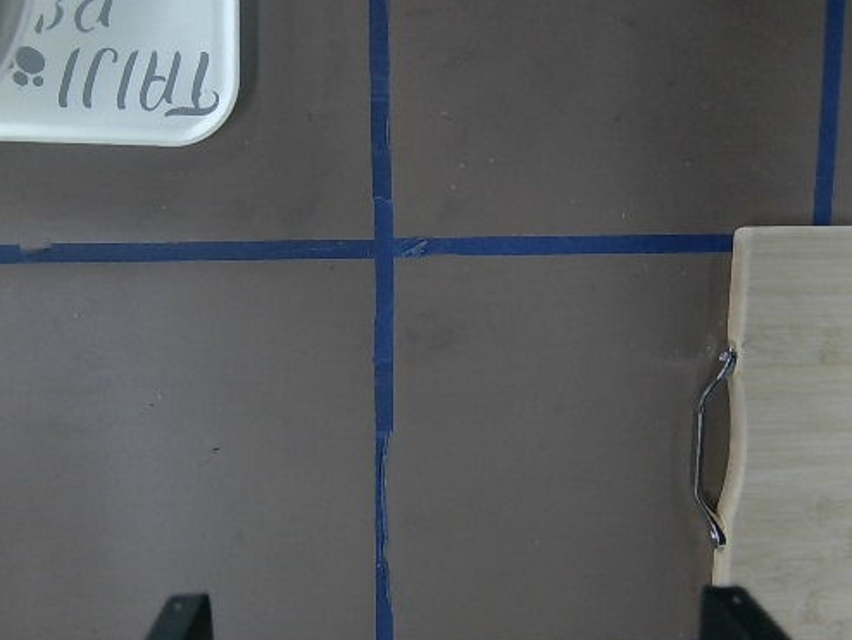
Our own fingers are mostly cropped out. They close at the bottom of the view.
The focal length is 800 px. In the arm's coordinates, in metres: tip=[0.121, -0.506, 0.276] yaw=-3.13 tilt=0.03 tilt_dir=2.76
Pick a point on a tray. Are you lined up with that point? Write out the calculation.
Tray: pixel (125, 59)
Spot straight below the gripper: (400, 372)
Error right in the picture ~ -0.137 m
Error up in the picture ~ 0.167 m
Picture right, in the arm's axes = (cos(yaw), sin(yaw)) = (cos(-3.13), sin(-3.13)) = (-1.000, -0.012)
Picture up, in the arm's axes = (-sin(yaw), cos(yaw)) = (0.012, -1.000)
Move = error right * picture right + error up * picture up = -0.137 * (-1.000, -0.012) + 0.167 * (0.012, -1.000) = (0.139, -0.165) m
New position = tip + move = (0.121, -0.506) + (0.139, -0.165) = (0.260, -0.671) m
Distance to move = sqrt(0.139**2 + (-0.165)**2) = 0.216 m
Lined up (within 0.02 m)? 0.216 >= 0.02, so no
